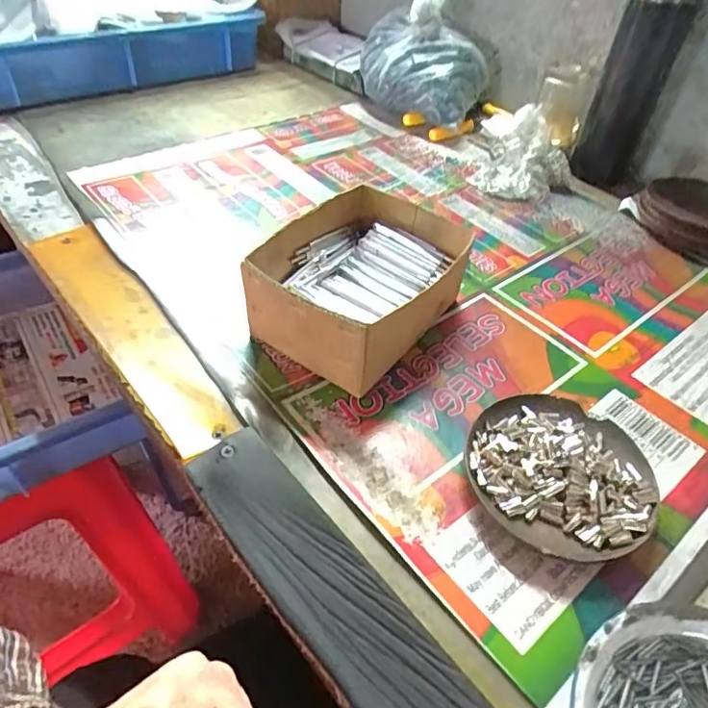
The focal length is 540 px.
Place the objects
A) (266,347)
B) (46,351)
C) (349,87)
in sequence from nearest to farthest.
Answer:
1. (266,347)
2. (46,351)
3. (349,87)

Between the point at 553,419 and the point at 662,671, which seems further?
the point at 553,419

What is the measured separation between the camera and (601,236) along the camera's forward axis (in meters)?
0.555

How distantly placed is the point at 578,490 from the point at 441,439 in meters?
0.090

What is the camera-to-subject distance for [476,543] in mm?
313

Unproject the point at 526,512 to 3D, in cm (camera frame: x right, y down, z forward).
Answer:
(10.2, 9.3, 31.6)

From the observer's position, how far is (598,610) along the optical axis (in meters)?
0.290

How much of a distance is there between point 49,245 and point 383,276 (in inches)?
11.98

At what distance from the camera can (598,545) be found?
302mm

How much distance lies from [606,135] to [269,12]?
0.505m

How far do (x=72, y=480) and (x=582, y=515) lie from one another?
45.2cm

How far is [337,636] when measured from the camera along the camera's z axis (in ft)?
0.874

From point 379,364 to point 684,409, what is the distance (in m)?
0.228

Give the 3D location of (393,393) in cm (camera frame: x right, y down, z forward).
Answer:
(2.9, 2.9, 38.9)

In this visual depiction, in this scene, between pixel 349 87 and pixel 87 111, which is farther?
pixel 349 87

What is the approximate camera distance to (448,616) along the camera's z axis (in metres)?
0.282

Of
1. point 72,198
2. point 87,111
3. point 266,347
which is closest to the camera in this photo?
point 266,347

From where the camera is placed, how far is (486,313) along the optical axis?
45.9 cm

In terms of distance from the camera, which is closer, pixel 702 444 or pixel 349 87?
pixel 702 444

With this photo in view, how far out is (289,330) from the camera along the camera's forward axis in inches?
15.13

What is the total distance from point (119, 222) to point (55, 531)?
682 mm

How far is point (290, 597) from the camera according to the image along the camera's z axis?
0.281 m

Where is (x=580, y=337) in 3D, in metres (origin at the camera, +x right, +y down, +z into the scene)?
(0.189, -0.014, 0.446)
